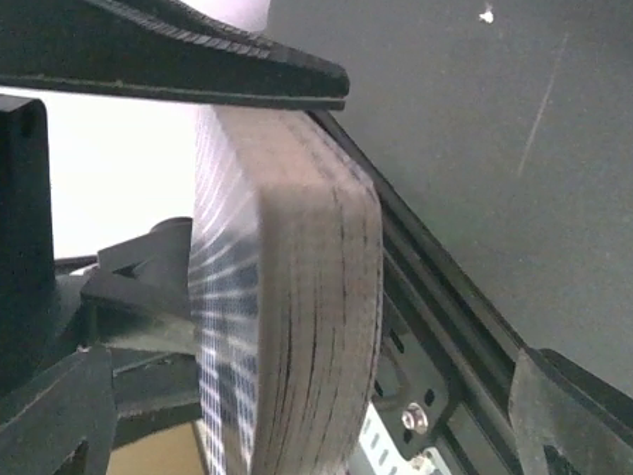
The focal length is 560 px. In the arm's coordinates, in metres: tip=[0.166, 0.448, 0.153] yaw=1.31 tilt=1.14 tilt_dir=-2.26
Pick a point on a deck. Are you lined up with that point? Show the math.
Deck: at (291, 311)
Spot straight below the gripper: (314, 378)
Gap right in the image ≈ 0.023 m, ignoring height (the point only appears left of the landing spot because of the viewpoint)
Gap up in the image ≈ 0.020 m
Image right, in the arm's axes = (cos(yaw), sin(yaw)) = (cos(1.31), sin(1.31)) = (0.258, 0.966)
Image up, in the arm's axes = (-sin(yaw), cos(yaw)) = (-0.966, 0.258)
Move = gap right × image right + gap up × image up = 0.023 × (0.258, 0.966) + 0.020 × (-0.966, 0.258) = (-0.013, 0.027) m
Goal = tip + move = (0.166, 0.448) + (-0.013, 0.027) = (0.153, 0.475) m
Length of the move = √((-0.013)² + 0.027²) = 0.030 m
Lined up (within 0.02 m)? 0.030 ≥ 0.02, so no
